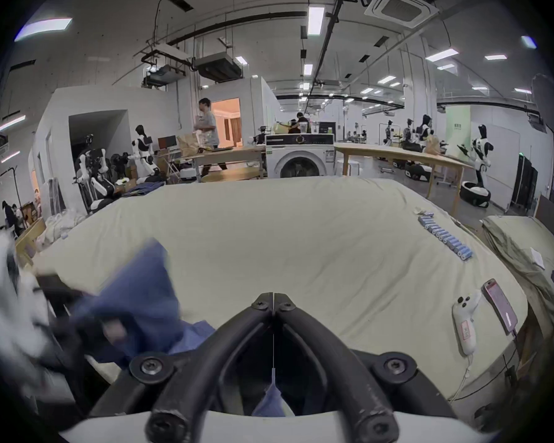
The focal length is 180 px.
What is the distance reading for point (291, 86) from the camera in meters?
6.68

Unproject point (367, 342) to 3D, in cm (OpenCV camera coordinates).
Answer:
(14.0, 18.7, 20.7)

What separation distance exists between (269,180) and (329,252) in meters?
0.77

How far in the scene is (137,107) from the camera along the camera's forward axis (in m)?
3.26

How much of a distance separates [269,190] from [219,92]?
6414 millimetres

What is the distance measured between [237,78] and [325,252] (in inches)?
271.02

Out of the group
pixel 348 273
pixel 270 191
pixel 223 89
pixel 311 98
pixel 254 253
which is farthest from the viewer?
pixel 311 98

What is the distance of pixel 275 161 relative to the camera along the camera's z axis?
4.816 ft

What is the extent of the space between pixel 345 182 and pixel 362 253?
63.2cm

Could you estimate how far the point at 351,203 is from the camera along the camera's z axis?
26.46 inches

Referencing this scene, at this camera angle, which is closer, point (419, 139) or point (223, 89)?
point (419, 139)

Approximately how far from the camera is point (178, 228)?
1.839 feet

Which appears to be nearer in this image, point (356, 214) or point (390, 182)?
point (356, 214)

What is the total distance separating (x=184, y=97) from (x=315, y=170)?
6042 mm

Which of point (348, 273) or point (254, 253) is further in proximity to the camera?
point (254, 253)

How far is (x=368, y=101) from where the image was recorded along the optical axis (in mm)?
5870

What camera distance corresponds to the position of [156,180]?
3.19 meters

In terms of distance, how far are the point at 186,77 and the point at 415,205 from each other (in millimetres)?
7115

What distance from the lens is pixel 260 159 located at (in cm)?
168.5

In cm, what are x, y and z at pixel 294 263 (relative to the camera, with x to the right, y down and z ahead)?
(3.9, 9.5, 38.9)

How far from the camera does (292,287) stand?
32.6 centimetres

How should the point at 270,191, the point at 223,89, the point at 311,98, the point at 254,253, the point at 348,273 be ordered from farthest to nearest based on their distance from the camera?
1. the point at 311,98
2. the point at 223,89
3. the point at 270,191
4. the point at 254,253
5. the point at 348,273

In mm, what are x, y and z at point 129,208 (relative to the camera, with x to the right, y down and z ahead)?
(-830, -69, 766)
